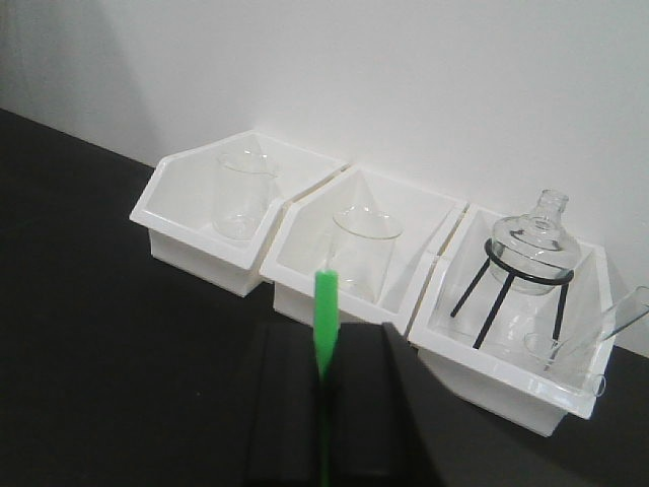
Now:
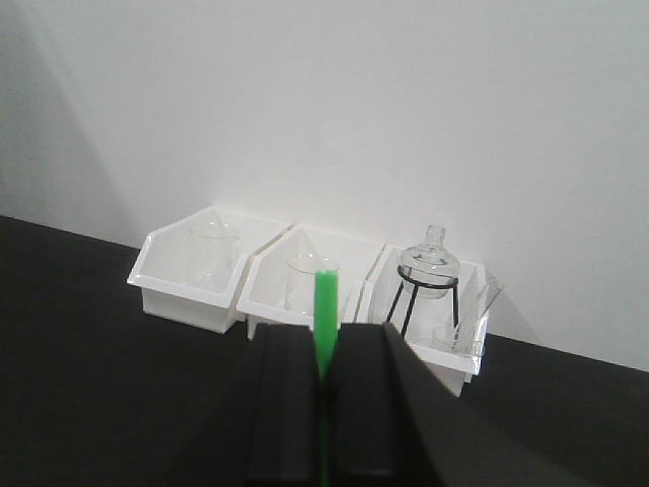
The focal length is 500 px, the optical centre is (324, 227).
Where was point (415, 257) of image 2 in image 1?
[514, 232]
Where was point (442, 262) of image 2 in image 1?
[555, 246]
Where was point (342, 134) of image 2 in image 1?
[430, 47]
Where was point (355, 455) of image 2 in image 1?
on the gripper
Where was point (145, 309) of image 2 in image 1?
[153, 253]
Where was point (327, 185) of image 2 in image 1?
[400, 117]
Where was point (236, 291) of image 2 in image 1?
[262, 249]
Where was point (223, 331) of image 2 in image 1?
[244, 294]
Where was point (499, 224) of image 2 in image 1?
[638, 196]
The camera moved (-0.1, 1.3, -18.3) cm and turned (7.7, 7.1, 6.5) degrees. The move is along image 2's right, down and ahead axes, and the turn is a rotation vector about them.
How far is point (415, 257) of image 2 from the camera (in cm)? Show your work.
Match in image 1: (514, 232)
Lens distortion: small
With the camera's turn undone = (514, 232) rotated by (-7.7, -7.1, -6.5) degrees = (450, 281)
Parallax in x = 450 - 415 = 35 px
Pixels from centre = 450 - 324 = 126 px
Depth = (focal length * move right - pixels from centre * move ahead) / parallax = (500 * (-0.1) - 126 * (-18.3)) / 35 = (-50 - (-2305.8)) / 35 = 2255.8 / 35 = 64.5 cm
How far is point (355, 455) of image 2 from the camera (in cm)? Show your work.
Match in image 1: it moves with the camera, so can't triangulate
Estimated depth ~ 7.2 cm
